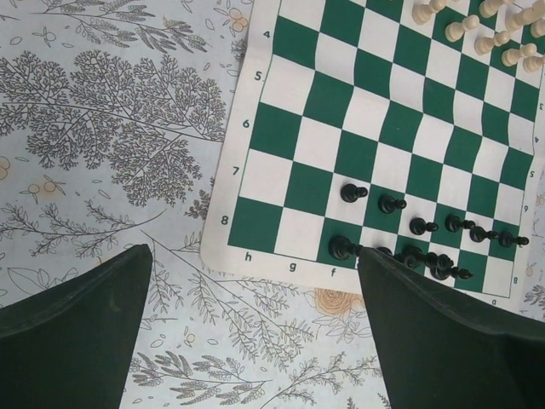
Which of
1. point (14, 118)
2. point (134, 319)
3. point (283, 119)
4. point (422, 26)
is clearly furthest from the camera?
point (422, 26)

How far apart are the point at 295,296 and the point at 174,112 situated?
16.6cm

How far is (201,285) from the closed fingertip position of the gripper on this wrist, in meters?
0.129

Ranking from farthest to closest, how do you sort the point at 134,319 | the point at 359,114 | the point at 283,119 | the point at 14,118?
the point at 359,114 > the point at 283,119 > the point at 14,118 > the point at 134,319

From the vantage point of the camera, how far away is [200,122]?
0.871 ft

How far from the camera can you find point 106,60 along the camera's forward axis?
0.244m

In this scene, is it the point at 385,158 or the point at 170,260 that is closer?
the point at 170,260

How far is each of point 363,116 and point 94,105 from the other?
8.19 inches

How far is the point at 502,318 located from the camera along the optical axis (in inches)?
3.16

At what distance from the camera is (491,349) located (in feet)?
0.216

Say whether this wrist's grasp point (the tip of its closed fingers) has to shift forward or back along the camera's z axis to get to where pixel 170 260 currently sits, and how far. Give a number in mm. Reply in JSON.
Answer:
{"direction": "forward", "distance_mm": 107}

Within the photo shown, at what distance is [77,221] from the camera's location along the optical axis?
0.235 meters

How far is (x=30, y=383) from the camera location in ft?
0.227

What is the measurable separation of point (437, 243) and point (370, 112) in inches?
5.33

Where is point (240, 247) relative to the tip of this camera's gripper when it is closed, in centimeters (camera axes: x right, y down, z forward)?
(-1.7, 1.2, 12.4)

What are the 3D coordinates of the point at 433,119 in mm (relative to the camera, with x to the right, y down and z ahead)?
(146, -77, 337)

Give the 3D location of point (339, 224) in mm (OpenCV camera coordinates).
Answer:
(55, 17, 304)

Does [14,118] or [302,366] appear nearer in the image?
[14,118]

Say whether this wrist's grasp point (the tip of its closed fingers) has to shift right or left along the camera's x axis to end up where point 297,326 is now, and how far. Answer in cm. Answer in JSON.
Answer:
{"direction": "right", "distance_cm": 2.6}

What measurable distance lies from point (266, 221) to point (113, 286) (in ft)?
0.585

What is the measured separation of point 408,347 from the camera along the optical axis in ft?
0.334

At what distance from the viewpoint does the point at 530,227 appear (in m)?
0.386

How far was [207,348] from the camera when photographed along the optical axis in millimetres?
264

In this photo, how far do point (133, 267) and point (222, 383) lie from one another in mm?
181

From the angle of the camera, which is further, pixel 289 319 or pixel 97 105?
pixel 289 319

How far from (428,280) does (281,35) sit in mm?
241

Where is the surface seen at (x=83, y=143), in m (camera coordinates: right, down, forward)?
(-0.125, -0.040, 0.237)
